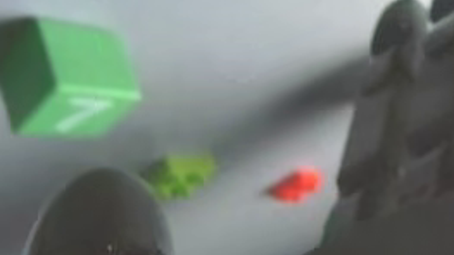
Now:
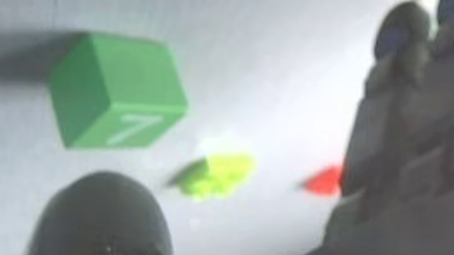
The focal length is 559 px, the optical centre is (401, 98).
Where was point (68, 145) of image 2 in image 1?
[15, 130]
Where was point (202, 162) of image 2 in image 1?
[162, 161]
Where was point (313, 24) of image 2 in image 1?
[265, 15]
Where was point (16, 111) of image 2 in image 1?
out of view
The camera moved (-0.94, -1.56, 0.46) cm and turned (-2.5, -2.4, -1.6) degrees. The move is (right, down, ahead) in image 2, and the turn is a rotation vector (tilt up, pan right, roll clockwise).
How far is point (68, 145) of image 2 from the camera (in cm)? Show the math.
Match in image 1: (15, 130)
Lens distortion: small
Without the rotation = (15, 130) rotated by (2.5, 2.4, 1.6) degrees = (49, 95)
Parallax in y = 95 - 145 = -50 px
Pixels from centre = 95 - 98 = -3 px
Depth = (focal length * move down - pixels from centre * move ahead) / parallax = (559 * (-1.56) - (-3) * 0.46) / (-50) = (-872.04 - (-1.38)) / (-50) = -870.66 / (-50) = 17.4 cm
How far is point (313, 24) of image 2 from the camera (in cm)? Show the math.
Match in image 1: (265, 15)
Lens distortion: small
Without the rotation = (265, 15) rotated by (2.5, 2.4, 1.6) degrees = (291, -13)
Parallax in y = -13 - 24 = -37 px
Pixels from centre = -13 - 98 = -111 px
Depth = (focal length * move down - pixels from centre * move ahead) / parallax = (559 * (-1.56) - (-111) * 0.46) / (-37) = (-872.04 - (-51.06)) / (-37) = -820.98 / (-37) = 22.2 cm
